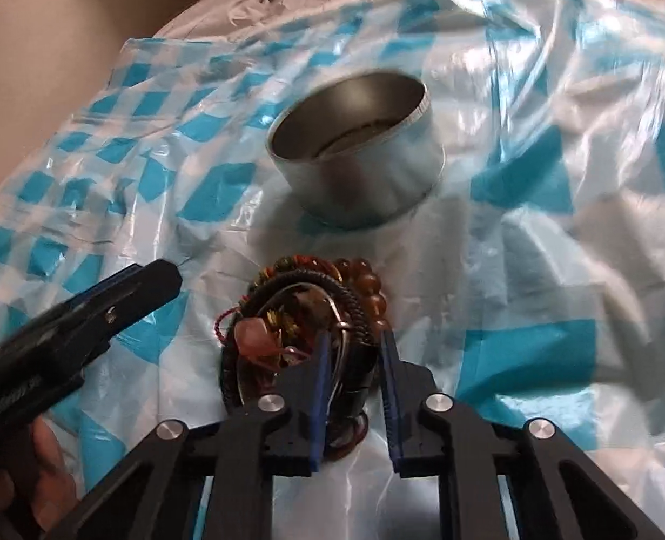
closer to viewer the spot at (295, 463) vs the spot at (622, 261)	The spot at (295, 463)
closer to viewer the spot at (328, 314) vs the spot at (132, 221)	The spot at (328, 314)
closer to viewer the spot at (133, 167) vs the spot at (575, 295)	The spot at (575, 295)
viewer distance to the spot at (563, 103)	0.147 m
